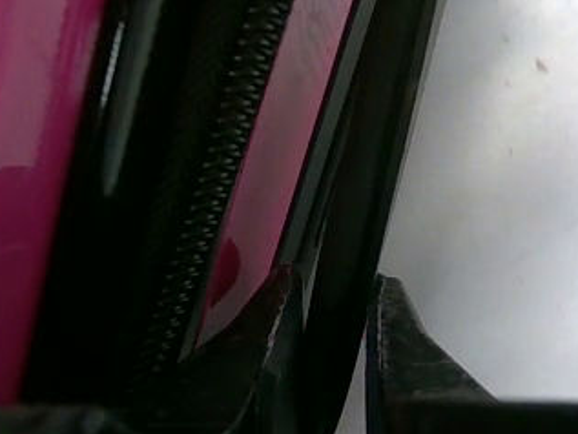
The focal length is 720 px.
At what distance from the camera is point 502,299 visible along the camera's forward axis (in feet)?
0.635

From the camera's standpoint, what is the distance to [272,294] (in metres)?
0.130

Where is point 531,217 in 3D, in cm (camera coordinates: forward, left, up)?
(18.7, -6.5, 0.0)

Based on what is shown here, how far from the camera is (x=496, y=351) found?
7.74 inches

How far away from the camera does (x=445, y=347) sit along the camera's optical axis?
0.201 metres

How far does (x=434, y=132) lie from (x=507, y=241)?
36 millimetres

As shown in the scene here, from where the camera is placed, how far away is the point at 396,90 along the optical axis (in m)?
0.138

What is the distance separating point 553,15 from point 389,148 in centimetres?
7.1

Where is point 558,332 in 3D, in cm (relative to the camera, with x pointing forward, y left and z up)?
(19.0, -7.4, -3.2)

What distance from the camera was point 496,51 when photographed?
18.2 centimetres

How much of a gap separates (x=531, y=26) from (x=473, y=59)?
0.017 m

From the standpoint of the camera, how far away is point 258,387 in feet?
0.291

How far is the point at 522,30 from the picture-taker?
179mm

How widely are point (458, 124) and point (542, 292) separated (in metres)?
0.051

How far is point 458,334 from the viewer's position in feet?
0.655

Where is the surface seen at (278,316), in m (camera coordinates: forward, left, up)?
(0.117, 0.001, -0.016)

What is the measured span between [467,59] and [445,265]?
0.057m
